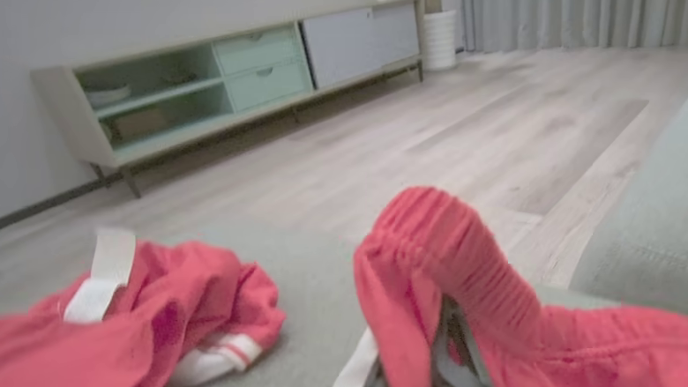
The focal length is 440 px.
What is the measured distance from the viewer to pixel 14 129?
1.898 m

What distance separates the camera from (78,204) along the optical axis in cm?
198.9

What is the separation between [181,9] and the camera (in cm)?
226.5

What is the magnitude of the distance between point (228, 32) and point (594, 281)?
6.283ft

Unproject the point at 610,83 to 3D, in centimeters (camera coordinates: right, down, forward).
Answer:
(133.0, -56.8, 211.9)

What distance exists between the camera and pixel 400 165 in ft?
5.424

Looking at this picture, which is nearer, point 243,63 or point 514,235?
point 514,235

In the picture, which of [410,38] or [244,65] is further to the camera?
[410,38]

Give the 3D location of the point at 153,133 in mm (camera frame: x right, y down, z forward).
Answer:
(-774, -231, 2038)

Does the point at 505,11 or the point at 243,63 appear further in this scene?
the point at 505,11

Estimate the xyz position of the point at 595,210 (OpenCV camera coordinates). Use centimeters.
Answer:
(64.9, 3.3, 105.2)

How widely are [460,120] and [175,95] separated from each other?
1259mm

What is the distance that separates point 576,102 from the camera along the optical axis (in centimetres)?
195.1

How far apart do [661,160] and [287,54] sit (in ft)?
6.406

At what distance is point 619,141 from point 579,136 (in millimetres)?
150

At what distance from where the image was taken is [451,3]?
11.418 feet

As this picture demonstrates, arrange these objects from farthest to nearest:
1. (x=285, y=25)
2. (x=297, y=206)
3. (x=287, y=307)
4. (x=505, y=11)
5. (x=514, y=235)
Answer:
(x=505, y=11) → (x=285, y=25) → (x=297, y=206) → (x=514, y=235) → (x=287, y=307)

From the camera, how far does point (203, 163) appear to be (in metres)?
2.168

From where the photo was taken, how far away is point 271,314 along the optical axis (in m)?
0.281

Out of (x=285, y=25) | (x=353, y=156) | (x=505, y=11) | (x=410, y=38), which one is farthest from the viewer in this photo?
(x=505, y=11)

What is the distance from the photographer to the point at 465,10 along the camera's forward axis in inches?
141.75

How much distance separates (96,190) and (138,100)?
0.496 metres

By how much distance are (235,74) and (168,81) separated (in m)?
0.286
